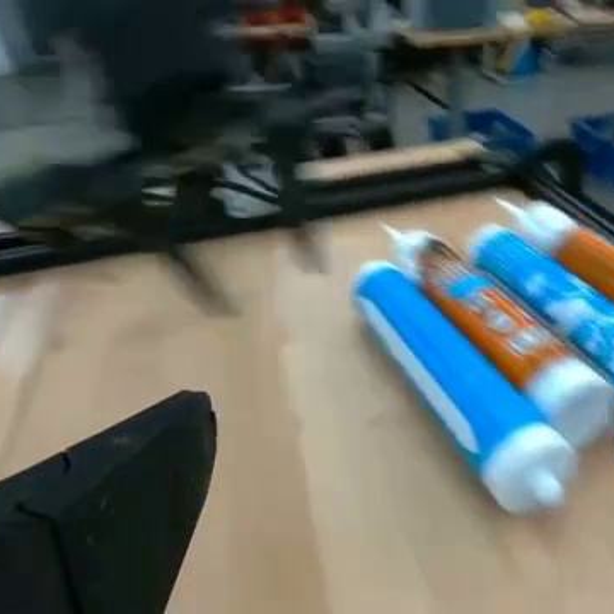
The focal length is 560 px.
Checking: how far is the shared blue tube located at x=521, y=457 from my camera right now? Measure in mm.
283 millimetres

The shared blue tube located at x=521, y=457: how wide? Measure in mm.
45 millimetres

